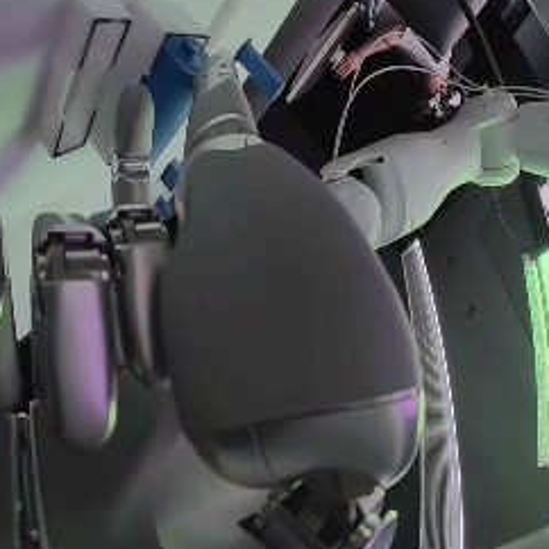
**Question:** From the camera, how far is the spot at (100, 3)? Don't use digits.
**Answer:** three inches

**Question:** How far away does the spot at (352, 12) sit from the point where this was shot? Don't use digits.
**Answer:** fifty-one inches

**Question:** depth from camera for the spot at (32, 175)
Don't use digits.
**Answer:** four inches

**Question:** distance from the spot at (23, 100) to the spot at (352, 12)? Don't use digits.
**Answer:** sixty-five inches

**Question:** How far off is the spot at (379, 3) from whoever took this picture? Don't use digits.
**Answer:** forty-five inches

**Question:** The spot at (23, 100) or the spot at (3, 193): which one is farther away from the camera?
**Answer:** the spot at (3, 193)

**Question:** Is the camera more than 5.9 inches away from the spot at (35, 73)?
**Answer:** no

